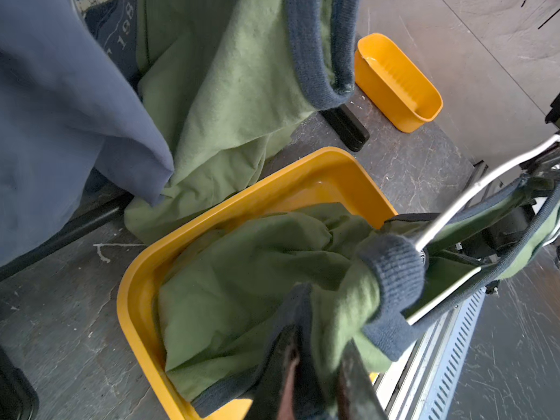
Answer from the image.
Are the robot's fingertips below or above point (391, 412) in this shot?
above
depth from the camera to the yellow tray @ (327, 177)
46.8 cm
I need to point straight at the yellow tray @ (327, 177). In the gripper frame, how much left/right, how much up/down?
right by 2.2 cm and down by 10.8 cm
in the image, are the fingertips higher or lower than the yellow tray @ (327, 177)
lower
